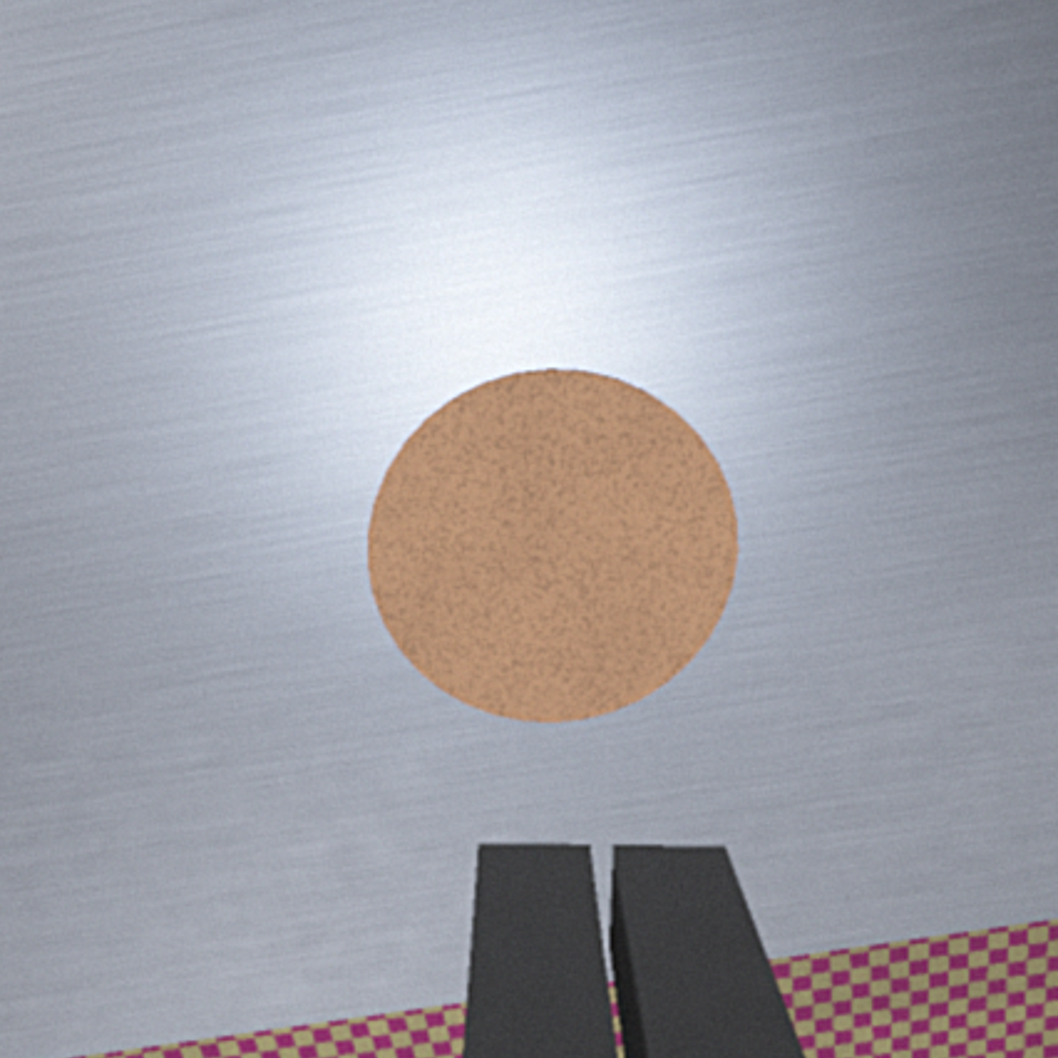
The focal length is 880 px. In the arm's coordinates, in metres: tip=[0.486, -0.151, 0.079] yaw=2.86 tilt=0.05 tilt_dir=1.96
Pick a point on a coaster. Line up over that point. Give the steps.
Coaster: pixel (552, 545)
Spot straight below the gripper: (536, 533)
Error right in the image ≈ 0.005 m
Error up in the image ≈ -0.003 m
Image right, in the arm's axes = (cos(yaw), sin(yaw)) = (cos(2.86), sin(2.86)) = (-0.961, 0.278)
Image up, in the arm's axes = (-sin(yaw), cos(yaw)) = (-0.278, -0.961)
Move = error right × image right + error up × image up = 0.005 × (-0.961, 0.278) + (-0.003) × (-0.278, -0.961) = (-0.004, 0.004) m
Target = tip + move = (0.486, -0.151) + (-0.004, 0.004) = (0.482, -0.147) m
Distance to move = √((-0.004)² + 0.004²) = 0.006 m
Lined up to begin with (within 0.02 m)? 0.006 < 0.02, so yes
